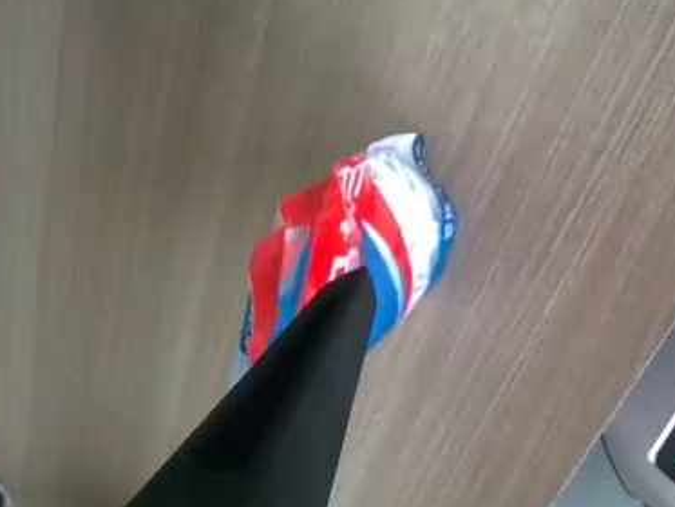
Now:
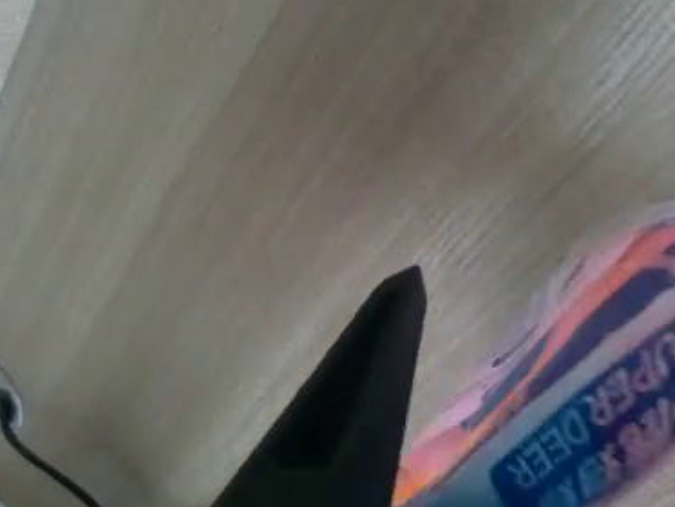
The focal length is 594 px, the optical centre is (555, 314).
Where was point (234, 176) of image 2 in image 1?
[82, 245]
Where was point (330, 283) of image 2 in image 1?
[187, 298]
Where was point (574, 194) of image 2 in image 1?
[317, 166]
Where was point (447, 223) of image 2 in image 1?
[245, 221]
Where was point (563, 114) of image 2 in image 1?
[284, 113]
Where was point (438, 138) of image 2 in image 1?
[211, 161]
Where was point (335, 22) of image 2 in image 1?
[100, 102]
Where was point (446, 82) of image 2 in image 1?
[196, 119]
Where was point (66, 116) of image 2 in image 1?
out of view
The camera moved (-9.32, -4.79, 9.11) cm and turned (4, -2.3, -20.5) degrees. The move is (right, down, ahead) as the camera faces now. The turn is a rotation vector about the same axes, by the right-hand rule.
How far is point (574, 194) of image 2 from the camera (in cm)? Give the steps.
In image 1: (317, 166)
Lens distortion: small
With the camera's turn undone = (317, 166) rotated by (-4, 2.3, 20.5) degrees = (405, 143)
Parallax in x = 405 - 574 = -169 px
Pixels from centre = 405 - 555 = -150 px
Depth = (focal length · move right - pixels from centre · move ahead) / parallax = (594 · (-9.32) - (-150) · 9.11) / (-169) = (-5536.08 - (-1366.5)) / (-169) = -4169.58 / (-169) = 24.7 cm
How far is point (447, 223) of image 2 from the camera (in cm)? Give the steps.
In image 1: (245, 221)
Lens distortion: small
With the camera's turn undone = (245, 221) rotated by (-4, 2.3, 20.5) degrees = (321, 169)
Parallax in x = 321 - 447 = -126 px
Pixels from centre = 321 - 555 = -234 px
Depth = (focal length · move right - pixels from centre · move ahead) / parallax = (594 · (-9.32) - (-234) · 9.11) / (-126) = (-5536.08 - (-2131.74)) / (-126) = -3404.34 / (-126) = 27.0 cm
